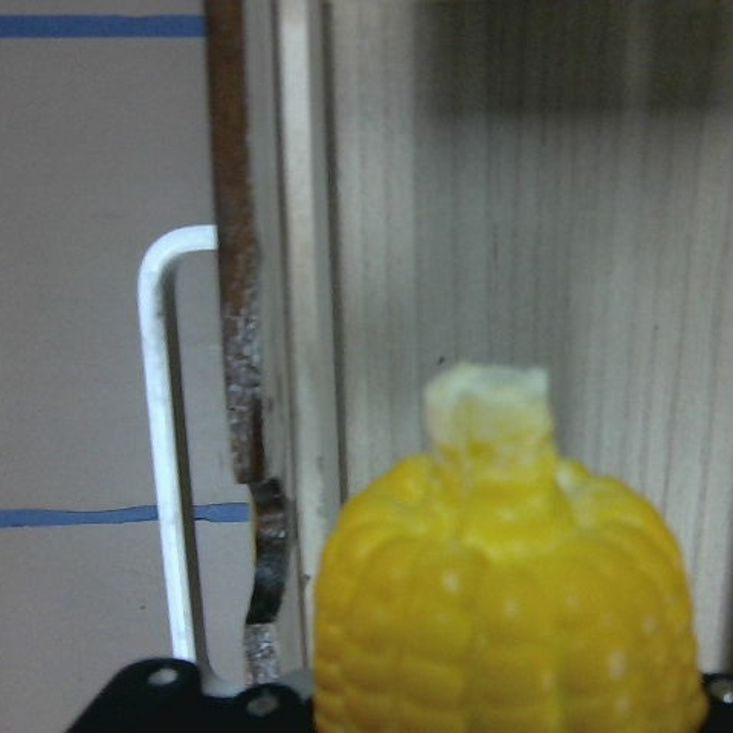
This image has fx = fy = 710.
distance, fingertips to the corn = 64mm.
